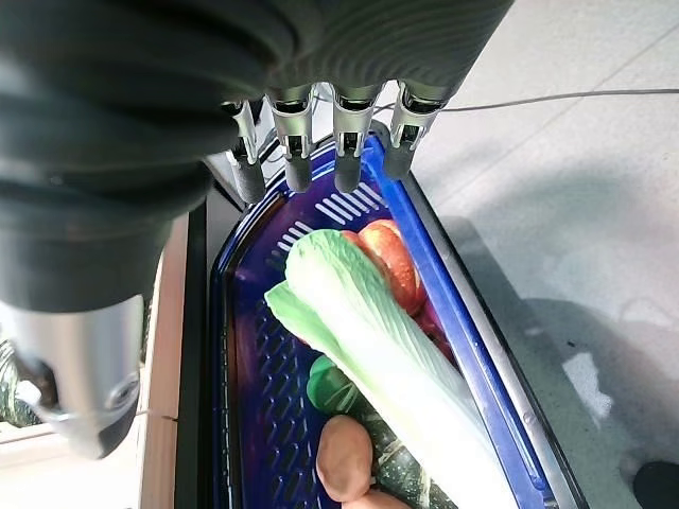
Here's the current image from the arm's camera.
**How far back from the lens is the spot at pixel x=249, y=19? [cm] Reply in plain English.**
The spot at pixel x=249, y=19 appears at a camera distance of 5.3 cm.

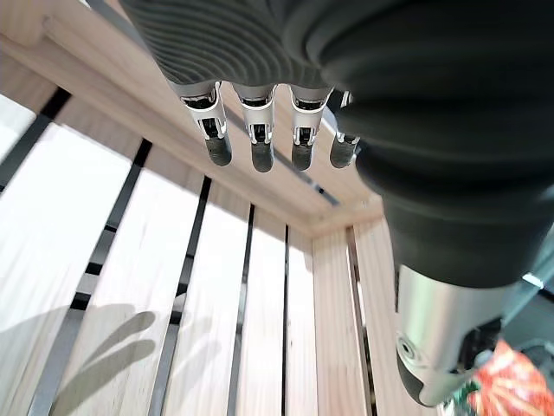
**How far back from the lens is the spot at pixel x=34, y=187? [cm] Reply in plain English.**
The spot at pixel x=34, y=187 appears at a camera distance of 19.5 cm.

